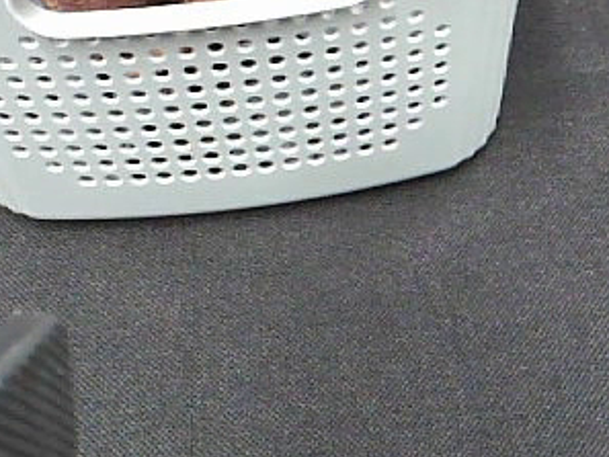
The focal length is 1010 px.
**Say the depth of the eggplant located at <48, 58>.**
Not in frame.

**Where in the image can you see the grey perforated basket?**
<224, 80>

